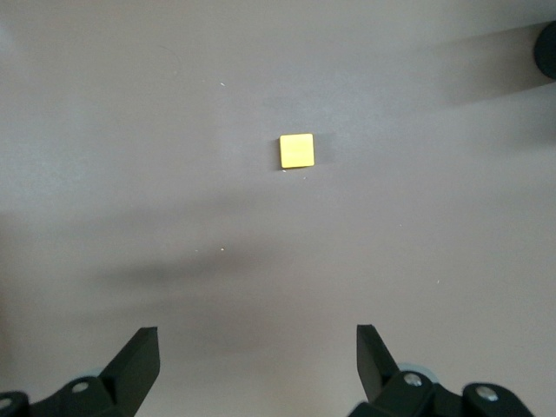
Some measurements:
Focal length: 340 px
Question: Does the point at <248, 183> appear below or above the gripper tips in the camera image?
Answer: above

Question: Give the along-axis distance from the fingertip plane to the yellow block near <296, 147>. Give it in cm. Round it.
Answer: 37 cm

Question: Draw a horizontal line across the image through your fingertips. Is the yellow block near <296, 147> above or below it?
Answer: above

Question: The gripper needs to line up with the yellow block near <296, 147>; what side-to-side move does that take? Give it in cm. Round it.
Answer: right by 4 cm

